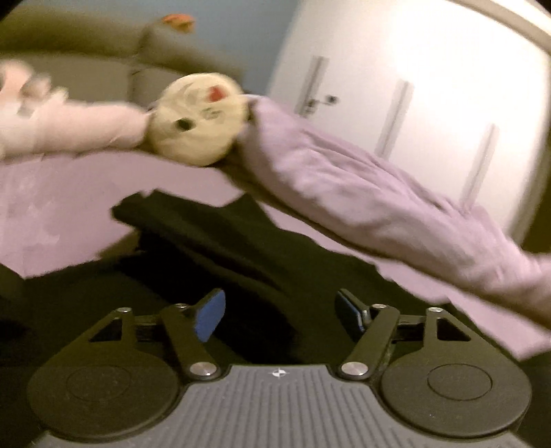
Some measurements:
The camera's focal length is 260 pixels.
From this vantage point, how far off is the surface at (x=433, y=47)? around 140.6 cm
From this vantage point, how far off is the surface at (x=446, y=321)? around 7.4 cm
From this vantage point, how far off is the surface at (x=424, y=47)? around 144.7 cm
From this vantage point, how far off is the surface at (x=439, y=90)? around 150.9 cm
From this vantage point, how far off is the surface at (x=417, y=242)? around 44.2 cm
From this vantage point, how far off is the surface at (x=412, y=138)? around 173.8 cm
